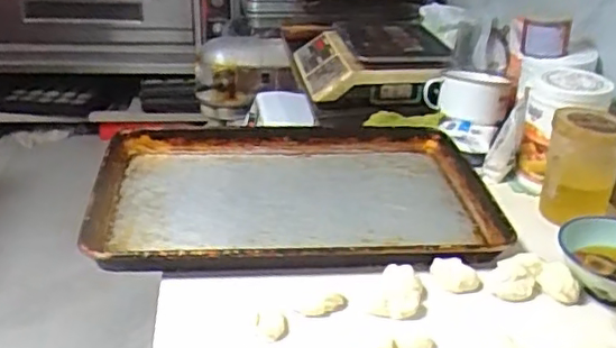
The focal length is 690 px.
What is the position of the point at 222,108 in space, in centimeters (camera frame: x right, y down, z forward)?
(-27.5, -21.2, 222.4)

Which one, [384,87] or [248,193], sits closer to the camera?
[248,193]

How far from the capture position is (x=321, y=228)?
42.19 inches

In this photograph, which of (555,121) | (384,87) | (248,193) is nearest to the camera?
(555,121)

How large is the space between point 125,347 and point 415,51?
1.293 metres

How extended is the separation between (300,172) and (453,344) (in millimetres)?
481

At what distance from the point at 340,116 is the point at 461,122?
0.306 m

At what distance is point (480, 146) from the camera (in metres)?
1.267

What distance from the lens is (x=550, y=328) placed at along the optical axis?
0.831m

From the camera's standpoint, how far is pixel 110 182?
45.24 inches

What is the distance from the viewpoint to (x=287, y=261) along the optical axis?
3.076 ft

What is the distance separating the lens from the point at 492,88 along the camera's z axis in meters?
1.349

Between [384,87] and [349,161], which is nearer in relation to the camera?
[349,161]

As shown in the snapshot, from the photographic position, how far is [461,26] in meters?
1.630

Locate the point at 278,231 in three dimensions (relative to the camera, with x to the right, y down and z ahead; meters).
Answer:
(-0.045, 0.089, 1.056)

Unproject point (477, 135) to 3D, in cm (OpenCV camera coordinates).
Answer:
(32.3, -7.4, 131.1)

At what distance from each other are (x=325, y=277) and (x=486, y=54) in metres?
0.835

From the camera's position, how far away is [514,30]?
1344 mm

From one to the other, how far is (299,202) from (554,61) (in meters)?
0.495

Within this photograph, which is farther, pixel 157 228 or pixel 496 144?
pixel 496 144

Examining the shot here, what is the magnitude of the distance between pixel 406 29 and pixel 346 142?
583 mm

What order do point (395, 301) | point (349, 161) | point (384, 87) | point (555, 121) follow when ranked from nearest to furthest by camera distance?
point (395, 301), point (555, 121), point (349, 161), point (384, 87)

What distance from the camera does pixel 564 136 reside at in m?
1.013
